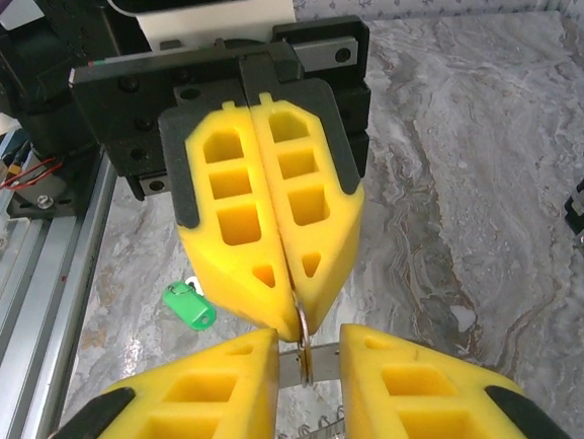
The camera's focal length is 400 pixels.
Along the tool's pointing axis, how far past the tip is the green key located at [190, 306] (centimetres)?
About 17.0 centimetres, forward only.
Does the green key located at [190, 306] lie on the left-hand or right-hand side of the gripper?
It's left for the green key located at [190, 306].
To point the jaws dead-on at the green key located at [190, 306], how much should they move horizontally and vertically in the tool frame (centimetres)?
It's 8.9 centimetres to the left and 13.5 centimetres down in the gripper's frame.
